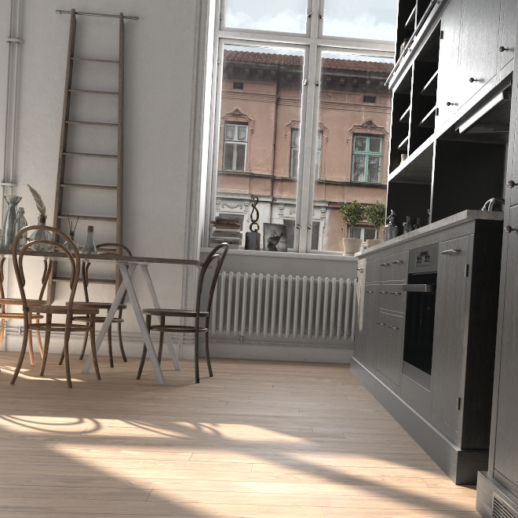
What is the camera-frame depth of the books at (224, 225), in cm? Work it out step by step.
Opposite edges: (212, 224), (241, 226)
Real span parallel to the image plane ≈ 25.6 cm
Span in the image = √((241 − 212)² + (226 − 224)²) = 29 px
Focal length ≈ 700 px
Depth = focal length × real span ÷ span in the image = 700 × 25.6 ÷ 29 = 617.9 cm
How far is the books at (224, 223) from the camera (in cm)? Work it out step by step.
Opposite edges: (211, 222), (240, 223)
Real span parallel to the image plane ≈ 26.3 cm
Span in the image = √((240 − 211)² + (223 − 222)²) = 29 px
Depth = focal length × real span ÷ span in the image = 700 × 26.3 ÷ 29 = 634.8 cm
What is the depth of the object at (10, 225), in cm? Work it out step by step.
Opposite edges: (12, 195), (10, 249)
Real span parallel to the image plane ≈ 36.8 cm
Span in the image = √((12 − 10)² + (249 − 195)²) = 54 px
Depth = focal length × real span ÷ span in the image = 700 × 36.8 ÷ 54 = 477.0 cm
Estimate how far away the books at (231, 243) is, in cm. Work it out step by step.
Opposite edges: (211, 243), (240, 243)
Real span parallel to the image plane ≈ 26.0 cm
Span in the image = 240 − 211 = 29 px
Depth = focal length × real span ÷ span in the image = 700 × 26.0 ÷ 29 = 627.6 cm
